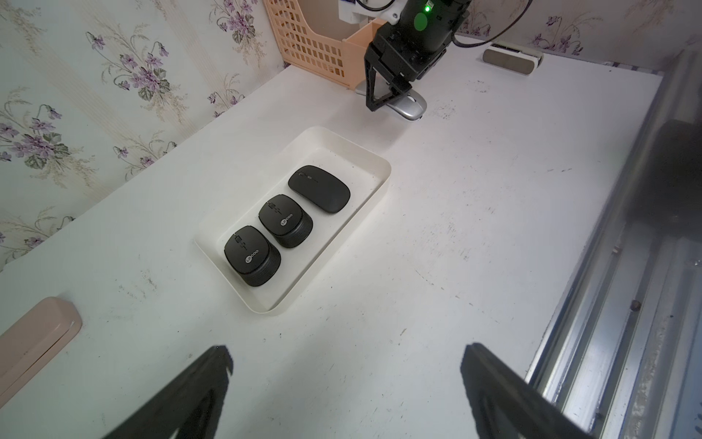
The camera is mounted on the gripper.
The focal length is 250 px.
[request] In the wrist camera's frame, what's the left/right, up/down and forward/back translation from the mouse at (310, 182) to the tray at (320, 148)? Use mm.
[reply] right by 8, up by 68, forward by 67
[request] Can you confirm whether the mouse is wider than 40 mm?
[reply] Yes
